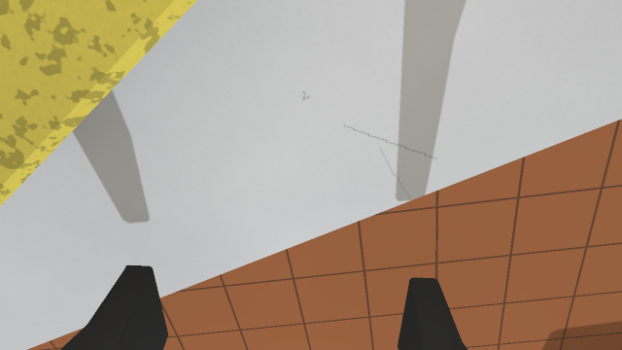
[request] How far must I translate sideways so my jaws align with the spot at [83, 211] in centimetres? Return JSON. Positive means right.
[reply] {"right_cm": -5.3}
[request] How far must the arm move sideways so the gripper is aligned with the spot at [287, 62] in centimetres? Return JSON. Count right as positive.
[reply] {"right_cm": 0.2}
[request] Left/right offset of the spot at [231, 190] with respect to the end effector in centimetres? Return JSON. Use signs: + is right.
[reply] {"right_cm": -1.3}
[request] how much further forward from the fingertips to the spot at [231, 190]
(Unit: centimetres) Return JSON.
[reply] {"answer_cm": 1.5}
